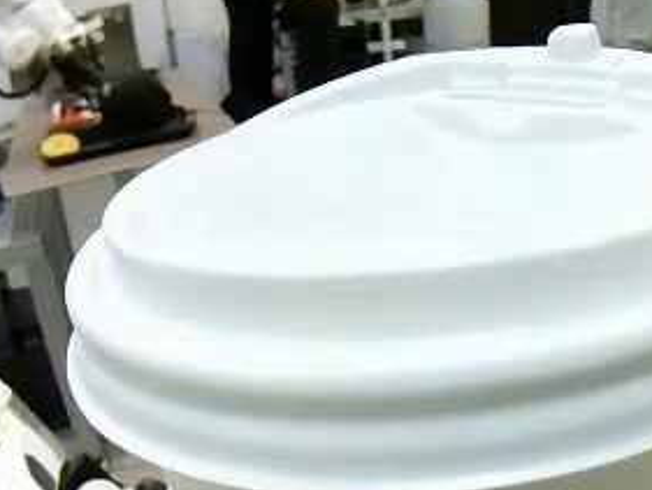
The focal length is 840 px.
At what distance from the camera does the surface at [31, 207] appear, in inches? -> Approximately 87.9 inches.
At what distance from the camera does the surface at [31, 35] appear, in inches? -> Approximately 80.9 inches.
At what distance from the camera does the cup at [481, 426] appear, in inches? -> Approximately 2.5 inches.
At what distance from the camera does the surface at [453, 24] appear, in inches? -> Approximately 169.6 inches.
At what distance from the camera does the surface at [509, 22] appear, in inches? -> Approximately 270.2 inches.
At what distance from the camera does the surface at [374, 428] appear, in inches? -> Approximately 2.6 inches.
